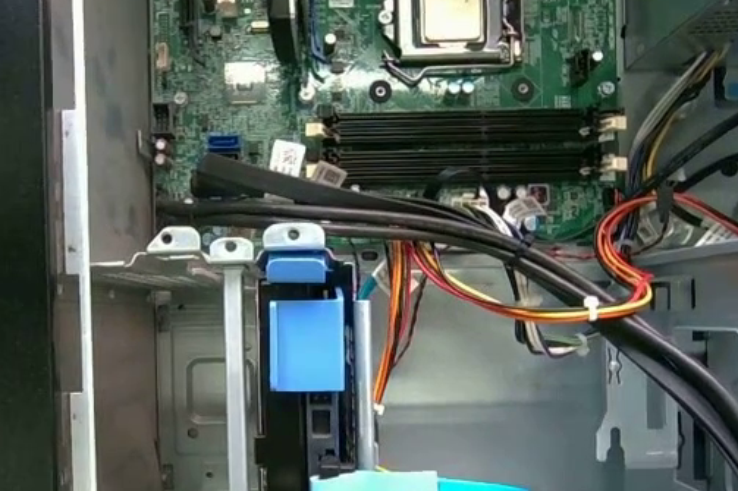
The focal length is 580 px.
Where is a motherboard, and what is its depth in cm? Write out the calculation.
Position in the image: (391, 76)
Edge pixels: (153, 104), (618, 104)
Size in the image = 618 - 153 = 465 px
True size: about 24.3 cm
Distance from the camera = focal length * true size / size in the image = 580 * 24.3 / 465 = 30.3 cm
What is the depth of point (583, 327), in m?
0.309
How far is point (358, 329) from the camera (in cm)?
17.6
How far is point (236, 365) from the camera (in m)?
0.170
